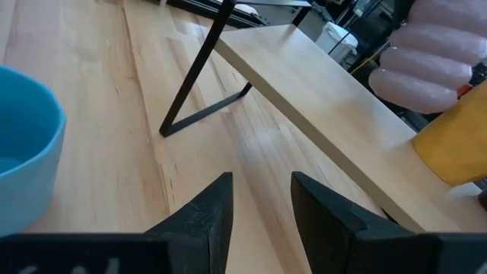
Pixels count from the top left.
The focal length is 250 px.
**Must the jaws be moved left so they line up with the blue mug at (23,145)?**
Yes

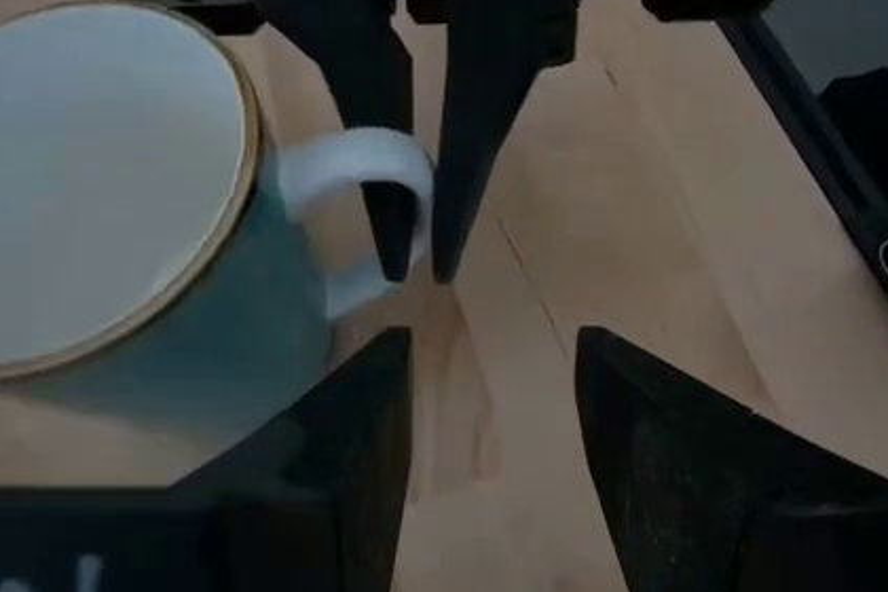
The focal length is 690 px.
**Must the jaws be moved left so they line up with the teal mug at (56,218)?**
Yes

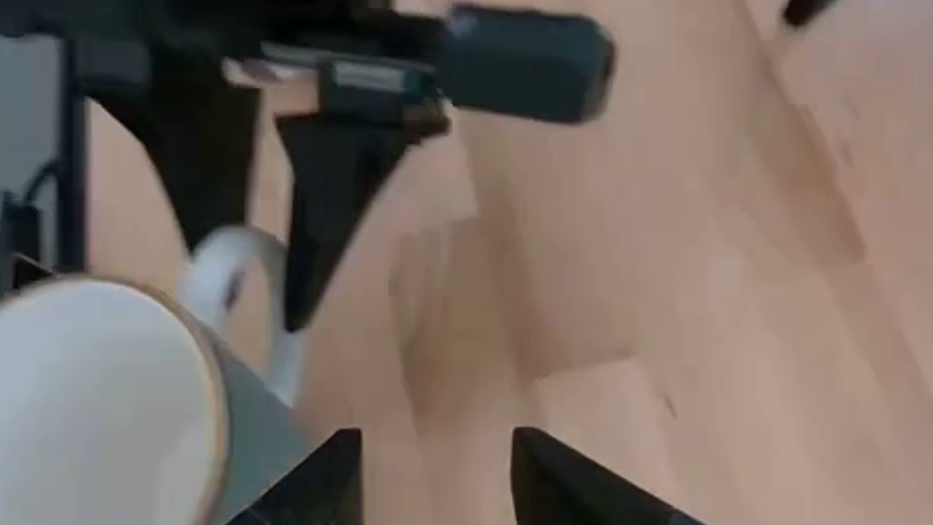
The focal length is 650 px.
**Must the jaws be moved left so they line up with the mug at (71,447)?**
Yes

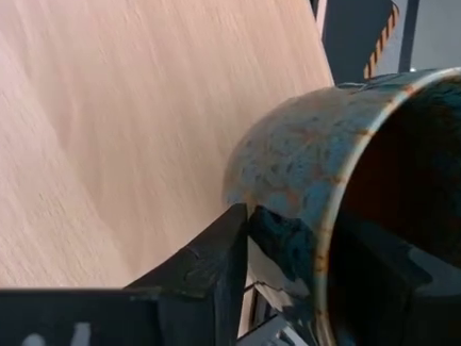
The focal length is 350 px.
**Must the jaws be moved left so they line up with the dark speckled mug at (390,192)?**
No

